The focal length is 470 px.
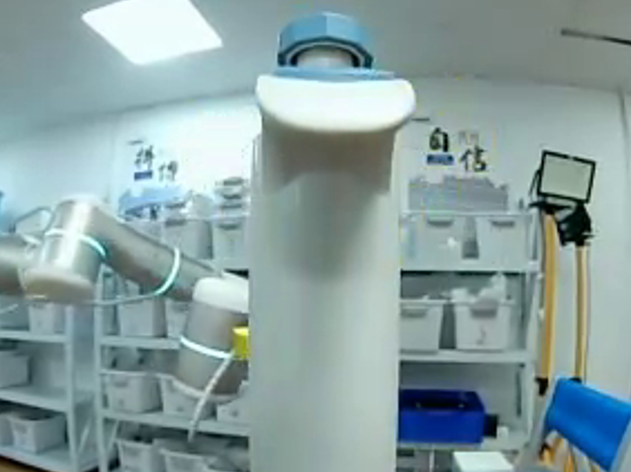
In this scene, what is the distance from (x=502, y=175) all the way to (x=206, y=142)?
6.259ft

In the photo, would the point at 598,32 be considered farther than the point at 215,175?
No

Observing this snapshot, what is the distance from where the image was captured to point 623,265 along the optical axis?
7.933ft

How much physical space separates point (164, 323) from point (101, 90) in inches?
69.83

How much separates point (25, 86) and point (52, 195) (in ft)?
3.081

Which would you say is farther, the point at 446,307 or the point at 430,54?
the point at 430,54

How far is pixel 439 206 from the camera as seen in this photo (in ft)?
8.901

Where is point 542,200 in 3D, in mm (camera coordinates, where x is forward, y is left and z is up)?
(1889, -978, 185)

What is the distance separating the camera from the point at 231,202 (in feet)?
7.932

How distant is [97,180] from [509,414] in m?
3.213

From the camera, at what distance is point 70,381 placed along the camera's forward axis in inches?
95.30

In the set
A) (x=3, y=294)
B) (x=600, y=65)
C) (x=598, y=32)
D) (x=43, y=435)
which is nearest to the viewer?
(x=3, y=294)

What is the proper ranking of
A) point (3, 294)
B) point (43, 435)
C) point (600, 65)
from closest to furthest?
point (3, 294)
point (600, 65)
point (43, 435)

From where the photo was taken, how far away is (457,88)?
9.295 feet

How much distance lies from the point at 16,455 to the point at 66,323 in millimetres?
1082

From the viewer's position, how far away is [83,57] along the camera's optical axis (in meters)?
2.569

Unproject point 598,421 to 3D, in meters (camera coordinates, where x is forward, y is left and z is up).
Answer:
(0.408, -0.303, -0.185)

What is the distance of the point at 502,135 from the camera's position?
2.723m

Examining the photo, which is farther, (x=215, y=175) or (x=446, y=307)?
(x=215, y=175)

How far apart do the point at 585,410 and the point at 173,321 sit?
7.476 feet

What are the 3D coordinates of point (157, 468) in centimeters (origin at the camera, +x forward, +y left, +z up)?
(235.1, 91.8, -129.5)

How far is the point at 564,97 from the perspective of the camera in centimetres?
268.6

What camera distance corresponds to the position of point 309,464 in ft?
0.207
